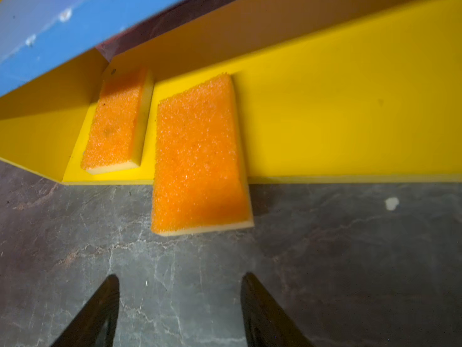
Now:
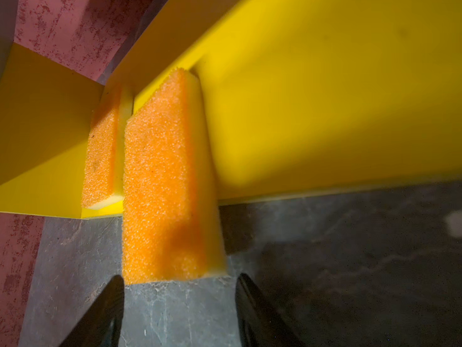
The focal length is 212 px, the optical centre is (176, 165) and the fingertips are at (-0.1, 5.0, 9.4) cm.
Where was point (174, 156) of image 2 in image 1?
[222, 136]
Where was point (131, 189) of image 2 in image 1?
[165, 156]
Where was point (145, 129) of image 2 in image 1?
[185, 111]
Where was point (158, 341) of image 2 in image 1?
[163, 288]
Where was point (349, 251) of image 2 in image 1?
[333, 216]
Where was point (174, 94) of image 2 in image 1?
[224, 91]
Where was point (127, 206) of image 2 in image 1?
[160, 170]
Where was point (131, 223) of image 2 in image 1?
[166, 183]
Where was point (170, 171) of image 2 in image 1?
[216, 147]
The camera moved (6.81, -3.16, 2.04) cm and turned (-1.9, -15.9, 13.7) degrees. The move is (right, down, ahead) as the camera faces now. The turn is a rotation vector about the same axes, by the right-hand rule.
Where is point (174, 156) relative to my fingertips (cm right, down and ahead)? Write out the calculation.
Same point in image 1: (222, 136)
Lens distortion: small
Without the rotation = (222, 136) rotated by (1.9, 15.9, -13.7) degrees = (279, 107)
Parallax in x = 279 - 174 = 105 px
Pixels from centre = 279 - 176 = 103 px
Depth = (focal length × move right - pixels from centre × move ahead) / parallax = (212 × 6.81 - 103 × 2.04) / 105 = (1443.72 - 210.12) / 105 = 1233.6 / 105 = 11.7 cm
Right of the camera = (x - centre x) × depth / focal length = (174 - 176) × 11.7 / 212 = -0.1 cm
Down from the camera = (y - centre y) × depth / focal length = (156 - 165) × 11.7 / 212 = -0.5 cm
Offset = (right, down, depth) - fingertips = (-0.1, -0.5, 11.7) - (-0.1, 5.0, 9.4) = (0.0, -5.5, 2.3) cm
If I closed now, would that point be between the fingertips? no
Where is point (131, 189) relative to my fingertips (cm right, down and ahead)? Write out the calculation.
Same point in image 1: (165, 156)
Lens distortion: small
Without the rotation = (165, 156) rotated by (1.9, 15.9, -13.7) degrees = (221, 144)
Parallax in x = 221 - 131 = 90 px
Pixels from centre = 221 - 176 = 45 px
Depth = (focal length × move right - pixels from centre × move ahead) / parallax = (212 × 6.81 - 45 × 2.04) / 90 = (1443.72 - 91.8) / 90 = 1351.92 / 90 = 15.0 cm
Right of the camera = (x - centre x) × depth / focal length = (131 - 176) × 15.0 / 212 = -3.2 cm
Down from the camera = (y - centre y) × depth / focal length = (189 - 165) × 15.0 / 212 = 1.7 cm
Offset = (right, down, depth) - fingertips = (-3.2, 1.7, 15.0) - (-0.1, 5.0, 9.4) = (-3.1, -3.3, 5.6) cm
If I closed now, would that point be between the fingertips? no
